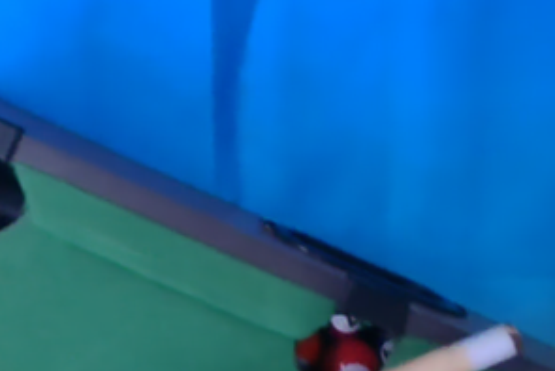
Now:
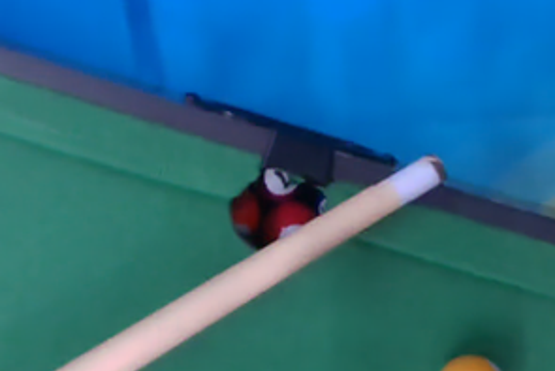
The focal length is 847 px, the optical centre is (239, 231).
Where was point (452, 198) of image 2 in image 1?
[524, 368]
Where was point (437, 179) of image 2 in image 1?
[513, 351]
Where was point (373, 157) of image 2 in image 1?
[444, 309]
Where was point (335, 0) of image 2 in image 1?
[419, 144]
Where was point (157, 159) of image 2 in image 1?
[231, 292]
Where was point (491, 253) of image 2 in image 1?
out of view
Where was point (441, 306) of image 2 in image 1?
out of view
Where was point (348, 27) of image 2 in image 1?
[429, 171]
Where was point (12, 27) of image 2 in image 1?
[100, 134]
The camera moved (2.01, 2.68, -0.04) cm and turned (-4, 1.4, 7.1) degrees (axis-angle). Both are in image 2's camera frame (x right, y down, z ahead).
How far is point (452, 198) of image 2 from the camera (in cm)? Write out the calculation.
In image 1: (524, 368)
Lens distortion: small
With the camera's turn undone = (524, 368) rotated by (4, -1.4, -7.1) degrees = (510, 273)
Shift in y = 273 - 198 = 75 px
Pixels from centre = 273 - 231 = 42 px
Depth = (focal length × move down - pixels from centre × move ahead) / shift = (847 × 2.68 - 42 × (-0.04)) / 75 = (2269.96 - (-1.68)) / 75 = 2271.64 / 75 = 30.3 cm
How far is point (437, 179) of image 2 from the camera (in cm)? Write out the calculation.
In image 1: (513, 351)
Lens distortion: small
With the camera's turn undone = (513, 351) rotated by (4, -1.4, -7.1) degrees = (498, 258)
Shift in y = 258 - 179 = 79 px
Pixels from centre = 258 - 231 = 27 px
Depth = (focal length × move down - pixels from centre × move ahead) / shift = (847 × 2.68 - 27 × (-0.04)) / 79 = (2269.96 - (-1.08)) / 79 = 2271.04 / 79 = 28.7 cm
